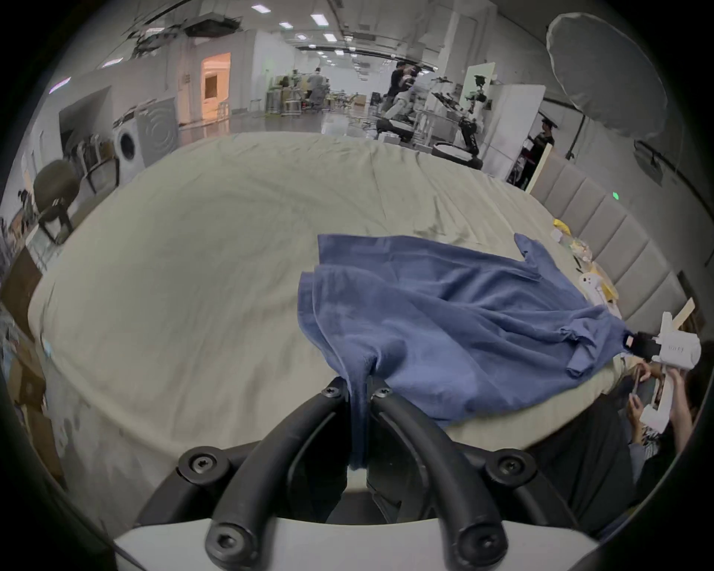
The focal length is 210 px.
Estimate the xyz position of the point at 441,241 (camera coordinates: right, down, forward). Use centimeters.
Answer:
(15.0, -8.0, 35.3)

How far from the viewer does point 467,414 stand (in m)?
0.161

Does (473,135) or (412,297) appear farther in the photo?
(473,135)

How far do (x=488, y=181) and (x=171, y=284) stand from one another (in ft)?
3.812

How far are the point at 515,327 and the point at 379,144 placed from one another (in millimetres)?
901

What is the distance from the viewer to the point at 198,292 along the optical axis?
0.680 ft

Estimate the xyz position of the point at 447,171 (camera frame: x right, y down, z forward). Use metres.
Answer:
(0.353, -0.453, 0.708)

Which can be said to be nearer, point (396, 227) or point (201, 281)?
point (201, 281)

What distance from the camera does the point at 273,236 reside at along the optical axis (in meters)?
0.285

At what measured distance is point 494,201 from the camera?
0.620m

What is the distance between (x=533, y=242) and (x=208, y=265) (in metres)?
0.693

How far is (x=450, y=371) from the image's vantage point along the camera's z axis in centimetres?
16.7

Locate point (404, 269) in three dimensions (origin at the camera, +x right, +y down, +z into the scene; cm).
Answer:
(6.1, -2.2, 26.6)

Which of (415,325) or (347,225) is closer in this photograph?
(415,325)

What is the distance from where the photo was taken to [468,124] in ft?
6.408

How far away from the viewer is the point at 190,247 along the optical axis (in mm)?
248

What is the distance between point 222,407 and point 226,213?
0.306m

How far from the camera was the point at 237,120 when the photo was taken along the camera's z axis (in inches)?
141.05

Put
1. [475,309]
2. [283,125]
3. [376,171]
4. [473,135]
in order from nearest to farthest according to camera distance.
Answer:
[475,309]
[376,171]
[473,135]
[283,125]

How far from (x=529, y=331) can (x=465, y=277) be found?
0.119 metres

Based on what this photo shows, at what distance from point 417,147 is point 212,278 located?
404.0 cm

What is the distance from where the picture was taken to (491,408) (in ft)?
0.532

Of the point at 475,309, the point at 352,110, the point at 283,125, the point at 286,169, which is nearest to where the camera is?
the point at 475,309
